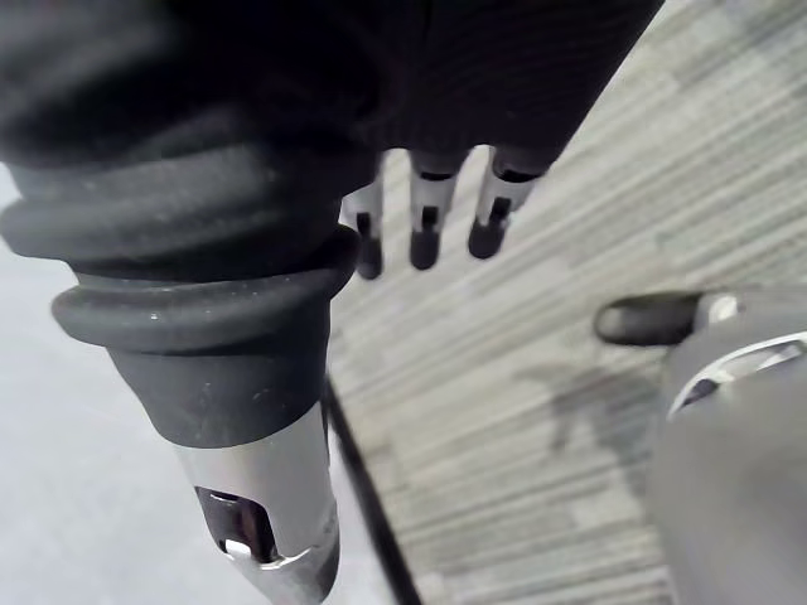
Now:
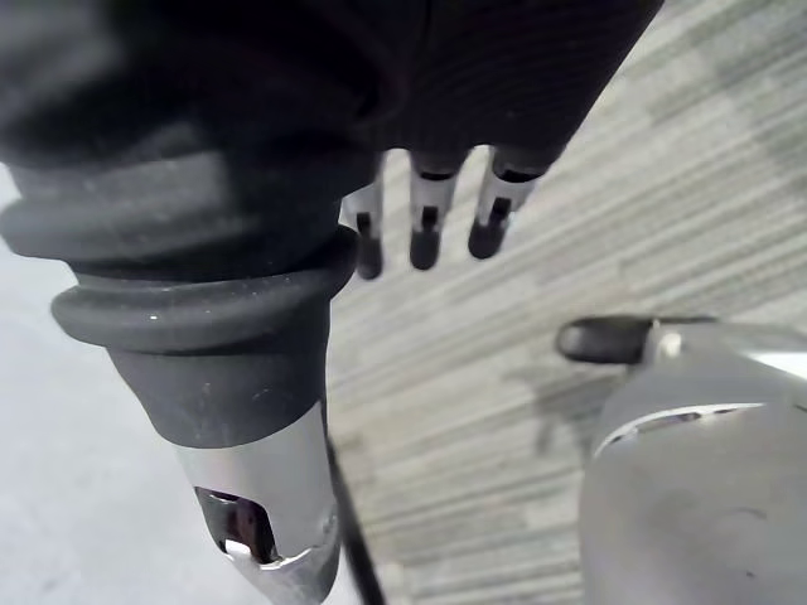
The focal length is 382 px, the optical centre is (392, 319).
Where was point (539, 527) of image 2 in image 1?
[590, 526]
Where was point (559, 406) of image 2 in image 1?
[602, 394]
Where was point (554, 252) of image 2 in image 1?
[584, 232]
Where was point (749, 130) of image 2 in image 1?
[786, 86]
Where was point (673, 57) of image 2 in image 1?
[696, 19]
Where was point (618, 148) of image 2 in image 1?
[645, 116]
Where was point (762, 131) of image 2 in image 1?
[799, 86]
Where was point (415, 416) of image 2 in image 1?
[446, 415]
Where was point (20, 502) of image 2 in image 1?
[43, 520]
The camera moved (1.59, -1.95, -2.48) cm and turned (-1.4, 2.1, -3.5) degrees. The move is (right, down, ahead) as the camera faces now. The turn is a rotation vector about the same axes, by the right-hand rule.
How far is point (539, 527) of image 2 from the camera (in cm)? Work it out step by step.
In image 1: (590, 526)
Lens distortion: small
With the camera's turn undone = (590, 526) rotated by (1.4, -2.1, 3.5) degrees = (558, 522)
Disparity in x = 558 - 539 = 19 px
Pixels from centre = 558 - 392 = 166 px
Depth = (focal length * move right - pixels from centre * move ahead) / disparity = (382 * 1.59 - 166 * (-2.48)) / 19 = (607.38 - (-411.68)) / 19 = 1019.06 / 19 = 53.6 cm
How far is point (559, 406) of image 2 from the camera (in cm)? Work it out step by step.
In image 1: (602, 394)
Lens distortion: small
With the camera's turn undone = (602, 394) rotated by (1.4, -2.1, 3.5) degrees = (579, 395)
Disparity in x = 579 - 559 = 20 px
Pixels from centre = 579 - 392 = 187 px
Depth = (focal length * move right - pixels from centre * move ahead) / disparity = (382 * 1.59 - 187 * (-2.48)) / 20 = (607.38 - (-463.76)) / 20 = 1071.14 / 20 = 53.6 cm
